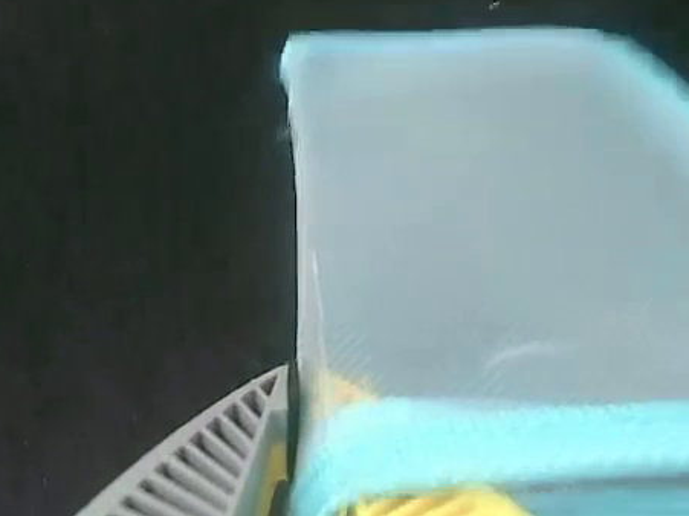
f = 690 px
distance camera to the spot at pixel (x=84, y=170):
27 centimeters
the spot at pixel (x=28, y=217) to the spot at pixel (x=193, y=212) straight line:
6 centimeters
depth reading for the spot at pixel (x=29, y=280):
27 centimeters
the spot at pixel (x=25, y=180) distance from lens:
27 centimeters
